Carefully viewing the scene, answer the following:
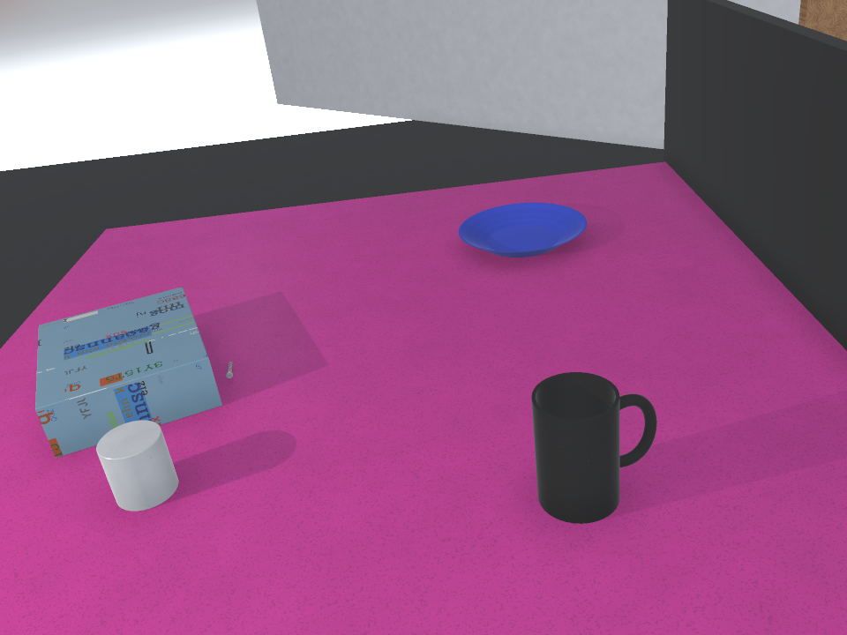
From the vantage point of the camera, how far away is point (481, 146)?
14.870 feet

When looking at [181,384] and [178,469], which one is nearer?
[178,469]

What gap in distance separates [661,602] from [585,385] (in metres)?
0.175

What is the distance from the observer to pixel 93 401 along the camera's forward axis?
2.629 feet

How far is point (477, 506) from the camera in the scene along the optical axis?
67.4 centimetres

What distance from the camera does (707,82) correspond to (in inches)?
44.40

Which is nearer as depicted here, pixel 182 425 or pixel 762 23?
pixel 182 425

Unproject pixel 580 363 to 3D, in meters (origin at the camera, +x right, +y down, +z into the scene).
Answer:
(0.168, 0.049, 0.849)

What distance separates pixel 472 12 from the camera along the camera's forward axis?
4558 millimetres

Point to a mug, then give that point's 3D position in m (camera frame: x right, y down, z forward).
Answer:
(583, 444), at (0.122, 0.097, 0.605)

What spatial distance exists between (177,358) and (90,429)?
111 mm

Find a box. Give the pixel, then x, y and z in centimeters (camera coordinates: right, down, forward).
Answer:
(121, 369), at (-31.5, 5.5, 83.0)

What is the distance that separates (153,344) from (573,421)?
0.495 m

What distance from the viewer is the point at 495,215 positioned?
120.5 centimetres

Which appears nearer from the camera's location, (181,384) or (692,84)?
(181,384)

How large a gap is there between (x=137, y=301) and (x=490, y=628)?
0.623 meters

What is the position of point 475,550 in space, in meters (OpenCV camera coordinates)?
(0.042, 0.185, 0.630)

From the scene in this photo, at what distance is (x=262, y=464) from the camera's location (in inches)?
29.97

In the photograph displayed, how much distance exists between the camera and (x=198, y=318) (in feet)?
3.459
